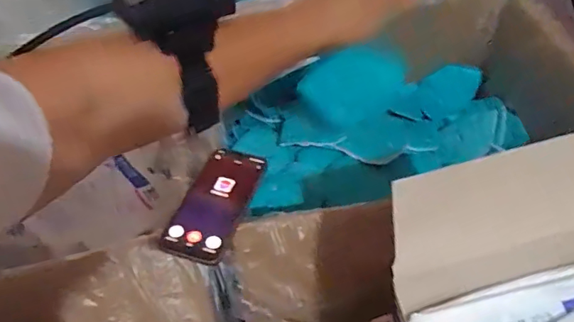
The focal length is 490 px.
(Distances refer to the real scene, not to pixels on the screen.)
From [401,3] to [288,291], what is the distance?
57.8cm

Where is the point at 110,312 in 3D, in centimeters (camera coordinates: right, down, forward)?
(-19.6, 16.8, 54.5)

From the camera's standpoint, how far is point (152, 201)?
2.326ft

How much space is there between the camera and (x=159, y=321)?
55.7 cm

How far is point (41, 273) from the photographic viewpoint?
20.62 inches

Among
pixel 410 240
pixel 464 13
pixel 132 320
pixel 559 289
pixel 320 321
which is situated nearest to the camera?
pixel 410 240

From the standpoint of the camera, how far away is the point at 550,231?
1.213ft

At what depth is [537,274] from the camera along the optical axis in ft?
1.392

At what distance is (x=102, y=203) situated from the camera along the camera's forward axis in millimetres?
686

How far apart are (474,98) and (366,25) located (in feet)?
0.939

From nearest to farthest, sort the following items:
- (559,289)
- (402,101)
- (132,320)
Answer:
(559,289), (132,320), (402,101)

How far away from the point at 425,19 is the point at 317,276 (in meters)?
0.570

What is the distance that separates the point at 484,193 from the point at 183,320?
0.363 m

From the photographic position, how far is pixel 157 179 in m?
0.715

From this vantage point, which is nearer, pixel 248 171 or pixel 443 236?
pixel 443 236

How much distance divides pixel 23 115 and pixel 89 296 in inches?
14.07

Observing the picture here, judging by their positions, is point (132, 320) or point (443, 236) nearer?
point (443, 236)

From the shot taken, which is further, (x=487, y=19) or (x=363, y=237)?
(x=487, y=19)

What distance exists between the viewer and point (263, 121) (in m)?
0.866

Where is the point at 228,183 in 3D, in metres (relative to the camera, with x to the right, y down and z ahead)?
(-0.070, 0.027, 0.588)

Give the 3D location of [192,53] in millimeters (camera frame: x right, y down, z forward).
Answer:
(-62, -70, 321)

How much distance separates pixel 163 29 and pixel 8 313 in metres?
0.390

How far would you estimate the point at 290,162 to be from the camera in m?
0.756
